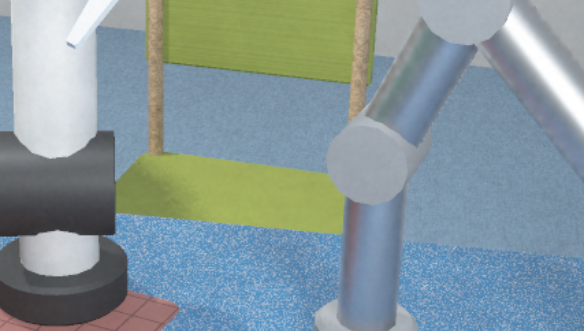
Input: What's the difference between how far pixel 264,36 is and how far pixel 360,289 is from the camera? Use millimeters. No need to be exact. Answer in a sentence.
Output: Compared with pixel 360,289, pixel 264,36 is farther from the lens by 1267 mm.
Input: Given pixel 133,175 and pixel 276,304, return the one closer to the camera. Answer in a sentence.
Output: In this photo, of pixel 133,175 and pixel 276,304, the one closer to the camera is pixel 276,304.
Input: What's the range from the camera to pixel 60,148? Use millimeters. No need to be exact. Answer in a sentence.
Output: The camera is separated from pixel 60,148 by 921 mm.
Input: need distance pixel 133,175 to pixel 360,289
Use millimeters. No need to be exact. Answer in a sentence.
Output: A string stretched from pixel 133,175 to pixel 360,289 would measure 1353 mm.
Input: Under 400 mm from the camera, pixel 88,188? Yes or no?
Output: No.
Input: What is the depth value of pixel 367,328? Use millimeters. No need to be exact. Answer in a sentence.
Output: The distance from the camera to pixel 367,328 is 900 mm.
